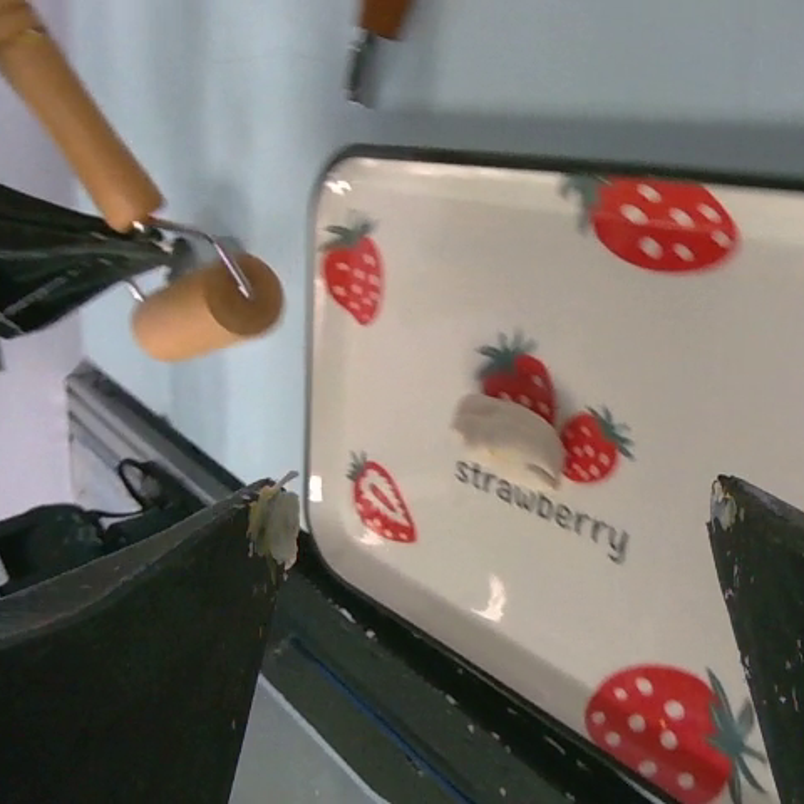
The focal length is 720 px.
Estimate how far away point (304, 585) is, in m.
0.53
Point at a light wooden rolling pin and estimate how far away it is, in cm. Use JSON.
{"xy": [195, 317], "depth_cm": 33.3}
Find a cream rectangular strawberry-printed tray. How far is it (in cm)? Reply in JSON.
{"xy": [714, 327], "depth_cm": 28.3}
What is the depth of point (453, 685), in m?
0.44
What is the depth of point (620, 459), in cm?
32.2
